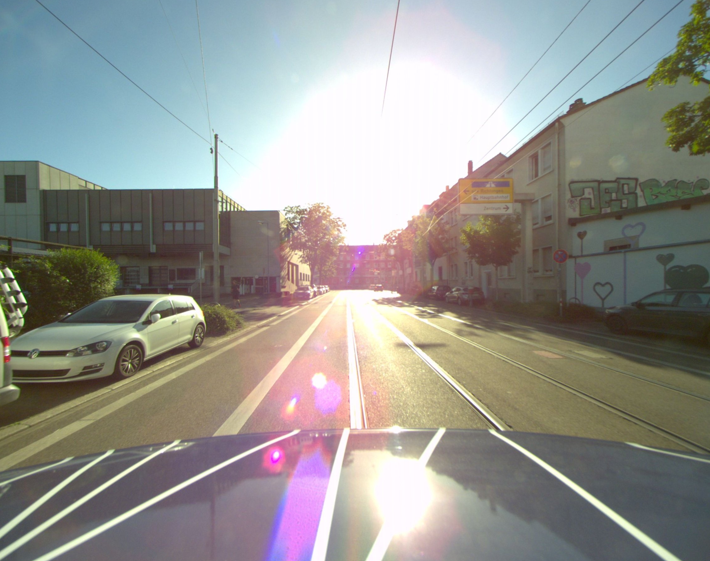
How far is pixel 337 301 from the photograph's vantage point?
27253mm

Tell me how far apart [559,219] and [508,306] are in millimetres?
6046

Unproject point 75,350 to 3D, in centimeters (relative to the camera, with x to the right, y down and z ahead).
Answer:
(-449, 113, 436)

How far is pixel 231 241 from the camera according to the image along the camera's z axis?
38.5 metres

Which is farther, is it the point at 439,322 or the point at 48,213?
the point at 48,213

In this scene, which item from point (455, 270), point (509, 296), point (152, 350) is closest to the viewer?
point (152, 350)

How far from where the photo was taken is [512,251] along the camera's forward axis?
56.5 ft

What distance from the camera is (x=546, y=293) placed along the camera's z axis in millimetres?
17632

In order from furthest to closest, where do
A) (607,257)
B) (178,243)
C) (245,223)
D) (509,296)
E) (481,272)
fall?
(245,223) → (178,243) → (481,272) → (509,296) → (607,257)

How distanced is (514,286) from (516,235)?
16.0ft

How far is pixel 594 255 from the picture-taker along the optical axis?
14.7 m

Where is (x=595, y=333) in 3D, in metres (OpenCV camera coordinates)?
(8.34, 1.86, 10.08)

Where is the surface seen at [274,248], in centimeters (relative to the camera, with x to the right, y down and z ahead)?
(-1128, -433, 3871)

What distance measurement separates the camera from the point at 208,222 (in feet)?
114

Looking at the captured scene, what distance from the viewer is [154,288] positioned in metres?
38.2

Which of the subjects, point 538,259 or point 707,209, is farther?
point 538,259

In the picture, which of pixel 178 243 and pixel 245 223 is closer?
pixel 178 243

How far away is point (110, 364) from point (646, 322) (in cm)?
1274

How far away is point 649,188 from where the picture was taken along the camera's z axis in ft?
52.8

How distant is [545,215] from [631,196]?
12.9 ft

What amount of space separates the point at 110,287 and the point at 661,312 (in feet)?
55.2

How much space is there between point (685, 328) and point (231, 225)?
1618 inches

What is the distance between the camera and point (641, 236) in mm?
12401
